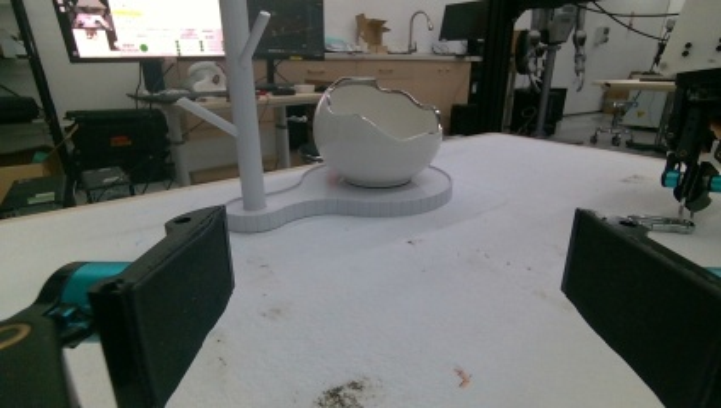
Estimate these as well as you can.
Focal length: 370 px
* **depth order the snap hook seen at <667, 223> vs the spot at pixel <487, 345> - farther:** snap hook seen at <667, 223>
* **range to the spot at pixel <643, 26> (m):** 3.60
* **the spot at pixel <466, 26> observed depth (m):** 2.98
* **the spot at pixel <420, 58> depth (m):** 2.98
* **depth of the spot at pixel <152, 128> (m):** 2.26
* **camera depth of the spot at pixel <434, 36> (m):** 3.27
* **the spot at pixel <194, 376> camera distance (m):** 0.17
